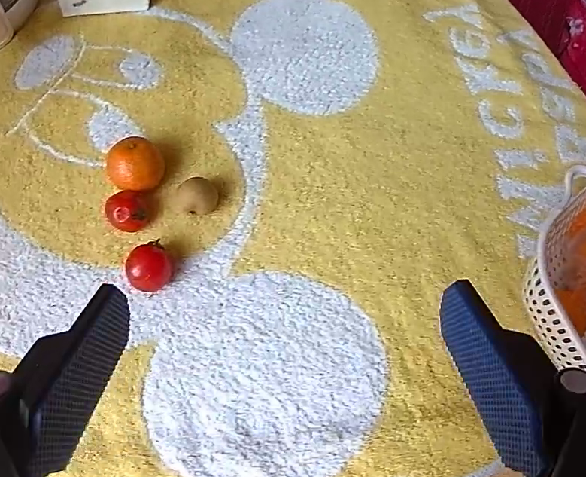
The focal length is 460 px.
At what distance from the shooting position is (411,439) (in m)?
0.262

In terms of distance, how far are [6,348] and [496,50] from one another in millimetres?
502

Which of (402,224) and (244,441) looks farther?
(402,224)

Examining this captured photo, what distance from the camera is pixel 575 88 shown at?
41.9 cm

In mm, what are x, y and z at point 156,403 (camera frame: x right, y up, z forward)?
(-82, -103, 262)

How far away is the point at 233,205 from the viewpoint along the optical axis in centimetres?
32.0

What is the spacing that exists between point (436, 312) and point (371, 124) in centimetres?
15.7

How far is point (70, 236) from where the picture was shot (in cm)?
29.7

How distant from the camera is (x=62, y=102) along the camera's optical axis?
0.331 m

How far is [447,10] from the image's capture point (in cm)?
43.5

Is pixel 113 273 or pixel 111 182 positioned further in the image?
pixel 111 182

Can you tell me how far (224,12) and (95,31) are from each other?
126 millimetres

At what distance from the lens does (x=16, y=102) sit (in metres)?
0.327

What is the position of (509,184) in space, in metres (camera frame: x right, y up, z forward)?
(0.179, 0.039, 0.351)

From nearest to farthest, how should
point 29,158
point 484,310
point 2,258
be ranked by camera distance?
point 484,310
point 2,258
point 29,158

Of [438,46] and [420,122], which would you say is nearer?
[420,122]

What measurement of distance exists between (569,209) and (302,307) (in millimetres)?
191

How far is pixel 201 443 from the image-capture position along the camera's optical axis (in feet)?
0.834

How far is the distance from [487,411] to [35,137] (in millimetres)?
356

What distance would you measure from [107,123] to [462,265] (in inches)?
11.31

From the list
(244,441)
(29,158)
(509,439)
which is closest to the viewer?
(509,439)

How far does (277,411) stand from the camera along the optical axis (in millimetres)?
269

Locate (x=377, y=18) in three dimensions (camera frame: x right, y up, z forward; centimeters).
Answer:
(8.3, 21.0, 40.7)
